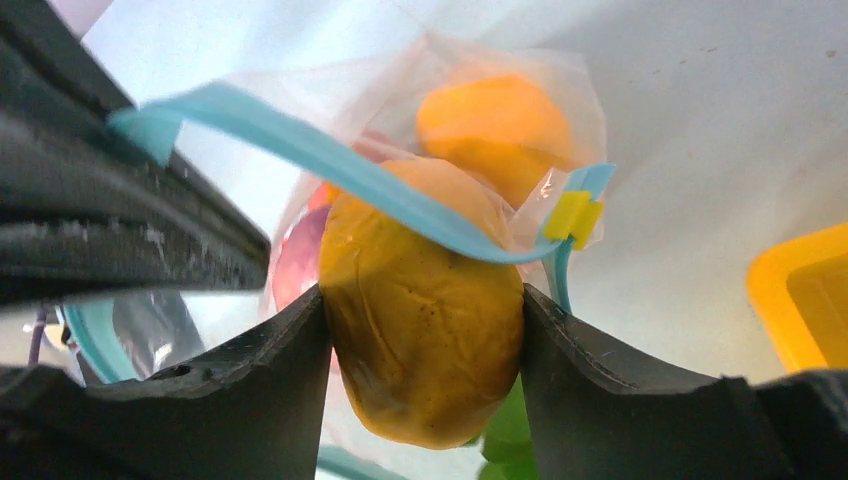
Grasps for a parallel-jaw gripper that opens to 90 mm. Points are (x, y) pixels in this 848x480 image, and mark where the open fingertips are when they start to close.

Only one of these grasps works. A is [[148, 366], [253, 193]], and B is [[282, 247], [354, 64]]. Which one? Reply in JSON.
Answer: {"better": "B", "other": "misses"}

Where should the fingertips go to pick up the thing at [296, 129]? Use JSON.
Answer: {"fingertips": [[289, 218], [335, 89]]}

